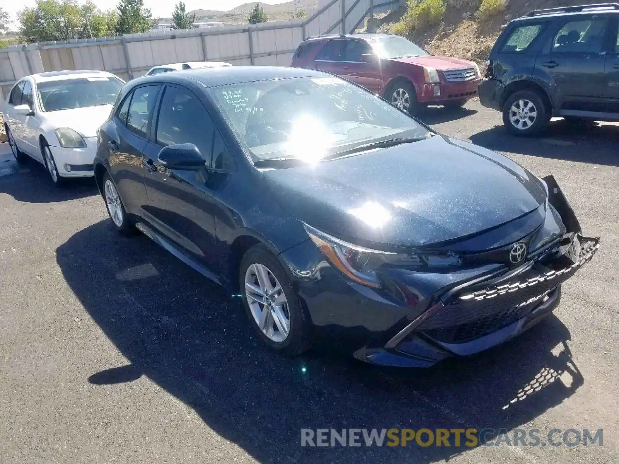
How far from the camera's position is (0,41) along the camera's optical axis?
49375 millimetres

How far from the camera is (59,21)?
174ft

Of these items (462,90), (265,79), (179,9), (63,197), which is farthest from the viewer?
(179,9)

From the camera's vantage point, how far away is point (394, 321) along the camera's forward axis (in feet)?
8.84

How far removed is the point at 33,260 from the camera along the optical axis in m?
5.37

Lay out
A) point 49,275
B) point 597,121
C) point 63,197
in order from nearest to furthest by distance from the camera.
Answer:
point 49,275 < point 63,197 < point 597,121

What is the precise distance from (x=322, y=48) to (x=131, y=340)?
1026 centimetres

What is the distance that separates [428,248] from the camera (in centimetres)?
274

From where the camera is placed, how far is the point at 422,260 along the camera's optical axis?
8.96 feet

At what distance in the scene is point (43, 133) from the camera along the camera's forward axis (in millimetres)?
7762

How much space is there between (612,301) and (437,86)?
776cm

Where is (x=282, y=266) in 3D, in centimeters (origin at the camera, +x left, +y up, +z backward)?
(16, -20, -308)

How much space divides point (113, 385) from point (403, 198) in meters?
2.11

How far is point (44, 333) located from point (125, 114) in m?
2.24

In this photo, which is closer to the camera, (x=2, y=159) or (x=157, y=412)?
(x=157, y=412)

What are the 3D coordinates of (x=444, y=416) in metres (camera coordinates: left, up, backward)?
(-0.71, -0.97, -2.81)

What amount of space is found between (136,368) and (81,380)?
343 mm

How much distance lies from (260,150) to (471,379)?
6.39ft

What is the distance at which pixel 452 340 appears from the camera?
2.83 m

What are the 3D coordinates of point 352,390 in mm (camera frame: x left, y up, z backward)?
(-245, -910, -3064)

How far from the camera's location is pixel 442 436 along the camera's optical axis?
106 inches

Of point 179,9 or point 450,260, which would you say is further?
point 179,9

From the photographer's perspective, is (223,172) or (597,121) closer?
(223,172)
